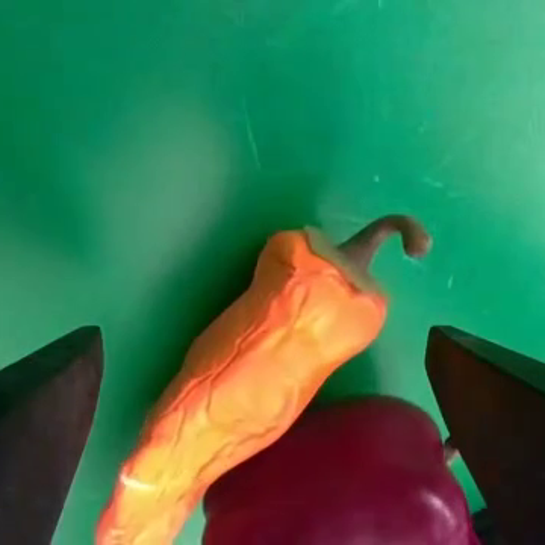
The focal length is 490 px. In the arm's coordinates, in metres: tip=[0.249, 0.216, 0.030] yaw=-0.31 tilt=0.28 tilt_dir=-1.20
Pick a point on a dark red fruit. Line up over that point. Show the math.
Dark red fruit: pixel (332, 483)
Going straight down, the gripper lands at: (263, 317)
Error right in the image ~ 0.018 m
Error up in the image ~ -0.050 m
Image right, in the arm's axes = (cos(yaw), sin(yaw)) = (cos(-0.31), sin(-0.31)) = (0.952, -0.305)
Image up, in the arm's axes = (-sin(yaw), cos(yaw)) = (0.305, 0.952)
Move = error right * image right + error up * image up = 0.018 * (0.952, -0.305) + (-0.050) * (0.305, 0.952) = (0.002, -0.053) m
New position = tip + move = (0.249, 0.216) + (0.002, -0.053) = (0.251, 0.163) m
Distance to move = sqrt(0.002**2 + (-0.053)**2) = 0.053 m
Lined up before moving (within 0.02 m)? 0.053 >= 0.02, so no
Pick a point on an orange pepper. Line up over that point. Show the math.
Orange pepper: pixel (264, 364)
Going straight down, the gripper lands at: (263, 317)
Error right in the image ~ 0.000 m
Error up in the image ~ -0.012 m
Image right, in the arm's axes = (cos(yaw), sin(yaw)) = (cos(-0.31), sin(-0.31)) = (0.952, -0.305)
Image up, in the arm's axes = (-sin(yaw), cos(yaw)) = (0.305, 0.952)
Move = error right * image right + error up * image up = 0.000 * (0.952, -0.305) + (-0.012) * (0.305, 0.952) = (-0.004, -0.011) m
New position = tip + move = (0.249, 0.216) + (-0.004, -0.011) = (0.245, 0.205) m
Distance to move = sqrt((-0.004)**2 + (-0.011)**2) = 0.012 m
Lined up before moving (within 0.02 m)? 0.012 < 0.02, so yes
